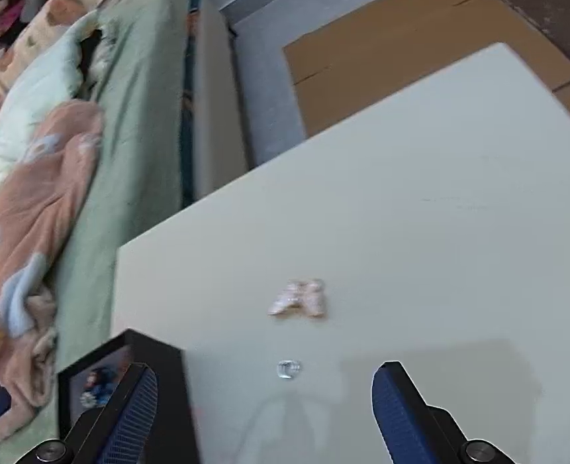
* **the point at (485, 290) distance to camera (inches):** 8.4
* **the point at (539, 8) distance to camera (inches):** 27.8
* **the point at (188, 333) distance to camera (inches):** 12.7
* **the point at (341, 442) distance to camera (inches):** 8.5
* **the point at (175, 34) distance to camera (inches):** 36.0
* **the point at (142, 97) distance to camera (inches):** 26.4
